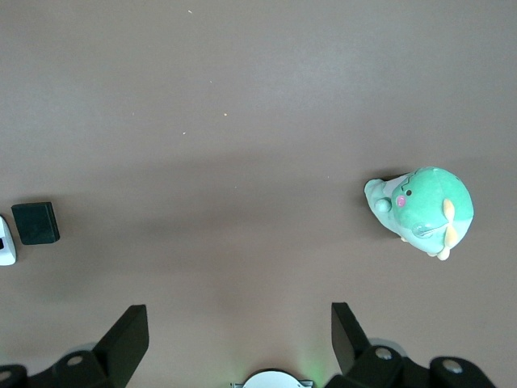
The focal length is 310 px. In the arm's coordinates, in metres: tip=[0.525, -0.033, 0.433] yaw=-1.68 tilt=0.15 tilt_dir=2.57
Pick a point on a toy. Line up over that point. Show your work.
Toy: at (424, 205)
Going straight down, the gripper lands at: (267, 170)
Gap right in the picture ≈ 0.215 m
Gap up in the picture ≈ -0.019 m
Picture right, in the arm's axes = (cos(yaw), sin(yaw)) = (cos(-1.68), sin(-1.68)) = (-0.109, -0.994)
Picture up, in the arm's axes = (-sin(yaw), cos(yaw)) = (0.994, -0.109)
Move = gap right × picture right + gap up × picture up = 0.215 × (-0.109, -0.994) + (-0.019) × (0.994, -0.109) = (-0.042, -0.212) m
Goal = tip + move = (0.525, -0.033) + (-0.042, -0.212) = (0.483, -0.245) m
Length of the move = √((-0.042)² + (-0.212)²) = 0.216 m
Lined up already (within 0.02 m)? 0.216 ≥ 0.02, so no
